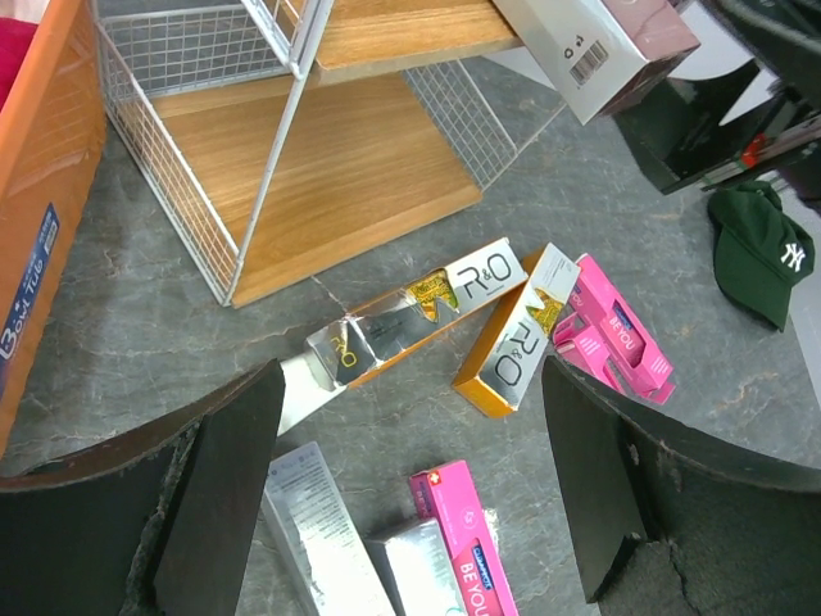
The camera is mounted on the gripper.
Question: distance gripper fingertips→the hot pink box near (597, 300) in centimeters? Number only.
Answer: 43.0

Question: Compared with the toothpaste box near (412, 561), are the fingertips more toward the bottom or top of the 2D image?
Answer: top

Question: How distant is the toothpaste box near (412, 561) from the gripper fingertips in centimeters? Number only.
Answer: 24.8

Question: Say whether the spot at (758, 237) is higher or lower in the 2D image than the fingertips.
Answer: higher

